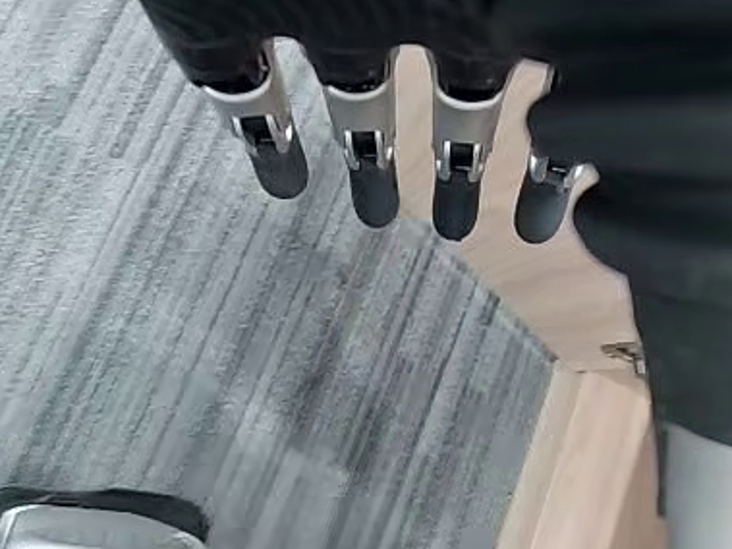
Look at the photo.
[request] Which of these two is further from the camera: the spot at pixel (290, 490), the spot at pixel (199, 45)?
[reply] the spot at pixel (290, 490)
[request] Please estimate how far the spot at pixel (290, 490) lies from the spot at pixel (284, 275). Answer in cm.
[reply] approximately 21.9 cm
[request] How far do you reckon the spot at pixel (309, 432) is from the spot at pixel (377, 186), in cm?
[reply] approximately 48.5 cm
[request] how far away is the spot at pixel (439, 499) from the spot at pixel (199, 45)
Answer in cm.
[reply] approximately 62.1 cm
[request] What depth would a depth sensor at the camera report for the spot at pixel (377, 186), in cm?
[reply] approximately 16.8 cm
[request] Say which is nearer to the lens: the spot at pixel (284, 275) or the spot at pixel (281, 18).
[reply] the spot at pixel (281, 18)
